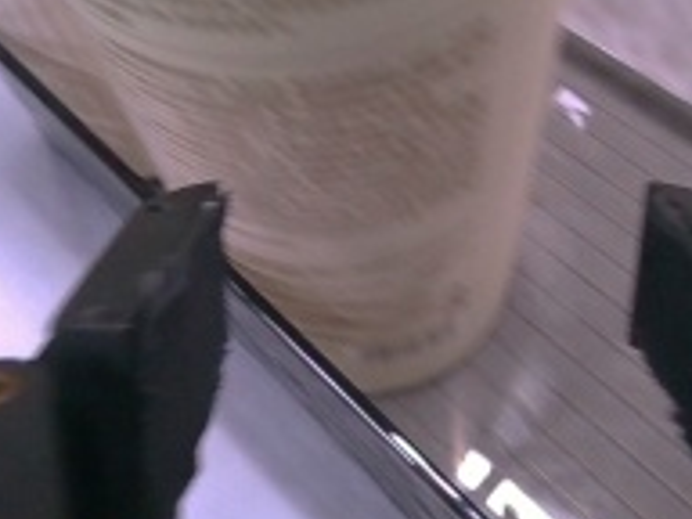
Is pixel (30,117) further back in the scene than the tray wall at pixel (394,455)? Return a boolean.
true
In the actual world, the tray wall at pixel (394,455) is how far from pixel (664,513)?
9.2 cm
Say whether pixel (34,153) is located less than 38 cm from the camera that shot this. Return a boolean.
true
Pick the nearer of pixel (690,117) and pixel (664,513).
pixel (664,513)
